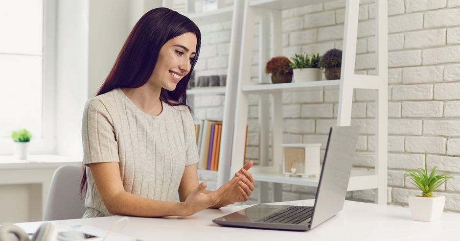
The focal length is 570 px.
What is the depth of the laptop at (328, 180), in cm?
152.7
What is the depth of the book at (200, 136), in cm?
326.0
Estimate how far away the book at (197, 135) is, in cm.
331.6
